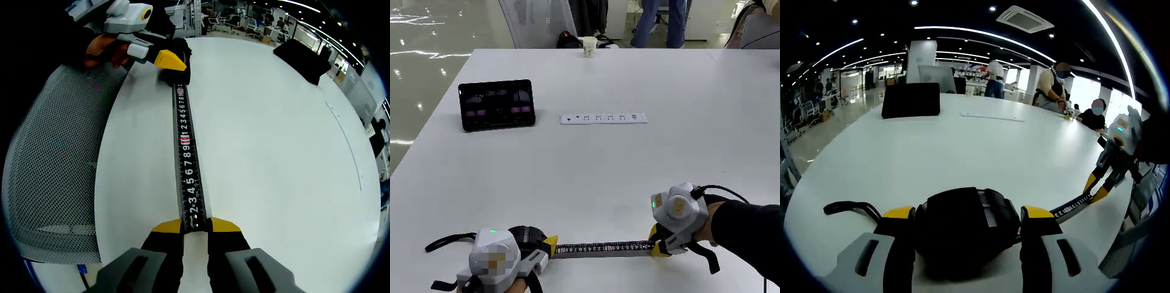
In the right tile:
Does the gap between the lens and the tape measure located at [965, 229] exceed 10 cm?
no
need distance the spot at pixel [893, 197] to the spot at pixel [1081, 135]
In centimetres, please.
101.8 cm
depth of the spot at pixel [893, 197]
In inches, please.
6.1 in
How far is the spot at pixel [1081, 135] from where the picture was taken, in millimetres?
646 mm
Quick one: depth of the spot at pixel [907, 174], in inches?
7.9 in
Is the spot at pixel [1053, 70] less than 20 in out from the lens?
no
